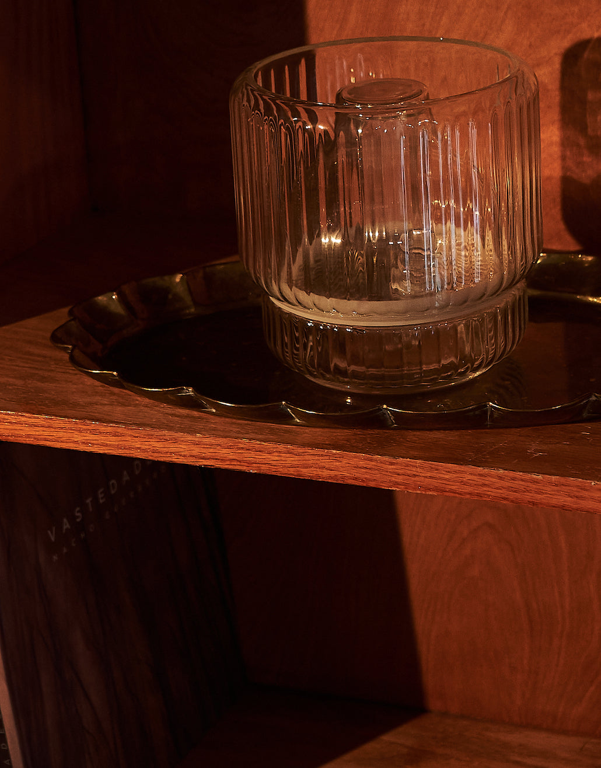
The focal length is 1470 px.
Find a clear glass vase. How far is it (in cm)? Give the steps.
Pixel: (390, 206)
Edge pixels: (377, 41), (402, 388)
Span in the image = sqrt((402 - 377)^2 + (388 - 41)^2) = 348 px
Physical span ≈ 17.0 cm
Depth = focal length * physical span / span in the image = 1470 * 17.0 / 348 = 71.8 cm
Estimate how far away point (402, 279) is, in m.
0.714
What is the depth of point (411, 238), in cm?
71.0
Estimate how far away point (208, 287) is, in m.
0.859
